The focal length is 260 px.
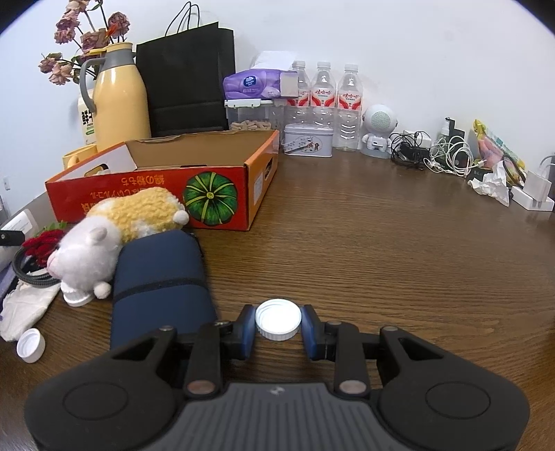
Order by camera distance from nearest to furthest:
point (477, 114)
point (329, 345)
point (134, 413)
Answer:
point (134, 413) → point (329, 345) → point (477, 114)

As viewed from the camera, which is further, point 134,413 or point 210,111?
point 210,111

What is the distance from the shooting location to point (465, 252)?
238 millimetres

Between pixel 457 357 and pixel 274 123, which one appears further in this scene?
pixel 274 123

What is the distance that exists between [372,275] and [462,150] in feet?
1.720

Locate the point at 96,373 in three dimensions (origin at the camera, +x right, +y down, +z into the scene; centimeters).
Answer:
(-4.9, 3.3, 5.1)

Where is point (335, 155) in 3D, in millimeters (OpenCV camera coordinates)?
(130, -214, 544)

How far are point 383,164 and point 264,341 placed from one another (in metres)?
0.493

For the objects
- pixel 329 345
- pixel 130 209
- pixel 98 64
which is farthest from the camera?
pixel 98 64

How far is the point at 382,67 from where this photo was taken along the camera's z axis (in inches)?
18.99

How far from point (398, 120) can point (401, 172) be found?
0.209 m

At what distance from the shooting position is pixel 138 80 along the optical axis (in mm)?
414

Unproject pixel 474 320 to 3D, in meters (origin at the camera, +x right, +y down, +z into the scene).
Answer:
(0.160, 0.057, 0.159)

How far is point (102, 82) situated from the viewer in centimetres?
36.2

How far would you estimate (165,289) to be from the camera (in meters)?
0.150

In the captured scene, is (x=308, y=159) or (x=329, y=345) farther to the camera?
(x=308, y=159)

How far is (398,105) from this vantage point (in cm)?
53.3

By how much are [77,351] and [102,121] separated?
0.500 meters

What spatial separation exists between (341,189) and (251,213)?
0.168 m

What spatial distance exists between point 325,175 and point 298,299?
29.5cm

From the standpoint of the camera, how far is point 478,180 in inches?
17.68

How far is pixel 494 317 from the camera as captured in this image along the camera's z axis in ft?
0.519

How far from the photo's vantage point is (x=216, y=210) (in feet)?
0.822
